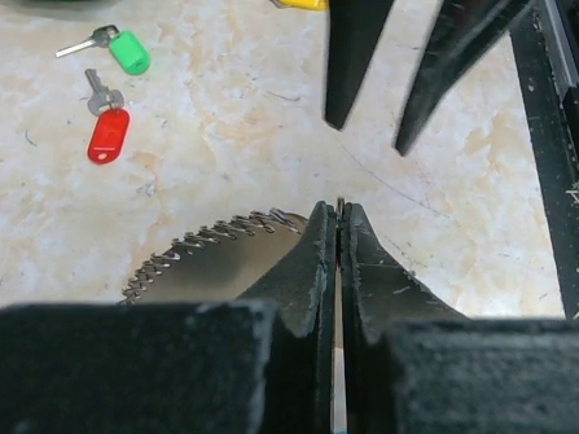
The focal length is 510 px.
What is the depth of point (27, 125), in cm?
36.1
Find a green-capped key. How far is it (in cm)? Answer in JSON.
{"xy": [128, 51], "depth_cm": 40.4}
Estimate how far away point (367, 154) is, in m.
0.362
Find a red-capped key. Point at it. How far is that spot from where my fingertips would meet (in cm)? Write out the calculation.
Where the fingertips would meet: at (341, 217), depth: about 14.9 cm
Red-capped key: at (112, 126), depth: about 36.3 cm
Forward = object depth - fingertip depth = 36.3 - 14.9 = 21.4 cm
Right of the fingertips: about -16.4 cm
Down from the fingertips: about -3.8 cm
Straight-line distance = sqrt(forward^2 + right^2 + down^2) = sqrt(21.4^2 + (-16.4)^2 + (-3.8)^2) = 27.2 cm
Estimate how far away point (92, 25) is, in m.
0.432
